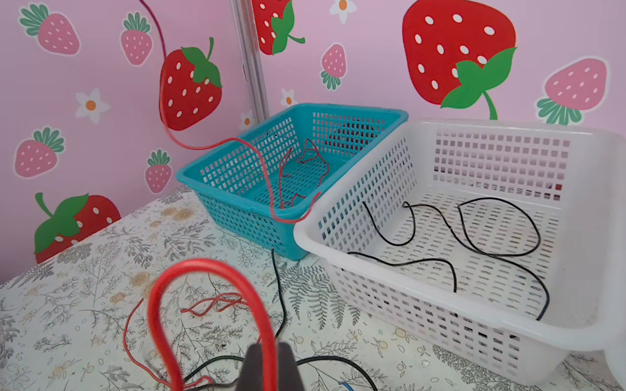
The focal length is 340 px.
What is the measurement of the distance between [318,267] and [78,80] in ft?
1.797

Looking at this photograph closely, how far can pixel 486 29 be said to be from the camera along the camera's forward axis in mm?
541

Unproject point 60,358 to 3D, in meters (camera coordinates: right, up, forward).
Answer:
(-0.311, -0.187, 0.397)

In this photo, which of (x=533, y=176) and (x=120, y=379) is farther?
(x=533, y=176)

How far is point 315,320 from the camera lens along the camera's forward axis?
411 mm

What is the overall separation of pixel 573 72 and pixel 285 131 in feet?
1.540

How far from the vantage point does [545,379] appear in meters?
0.340

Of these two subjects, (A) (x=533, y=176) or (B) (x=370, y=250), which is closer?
(B) (x=370, y=250)

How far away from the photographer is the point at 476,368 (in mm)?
353

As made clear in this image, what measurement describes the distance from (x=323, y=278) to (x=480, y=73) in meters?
0.396

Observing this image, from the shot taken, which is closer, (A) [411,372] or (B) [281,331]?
(A) [411,372]

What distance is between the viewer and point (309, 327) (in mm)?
405

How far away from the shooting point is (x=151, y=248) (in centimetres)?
56.0

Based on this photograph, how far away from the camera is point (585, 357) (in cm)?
35.3

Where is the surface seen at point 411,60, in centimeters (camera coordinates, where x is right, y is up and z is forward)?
(17.3, 23.2, 63.2)

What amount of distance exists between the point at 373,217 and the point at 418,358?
178 millimetres

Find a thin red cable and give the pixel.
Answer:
(158, 26)

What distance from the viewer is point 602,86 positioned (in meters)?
0.492
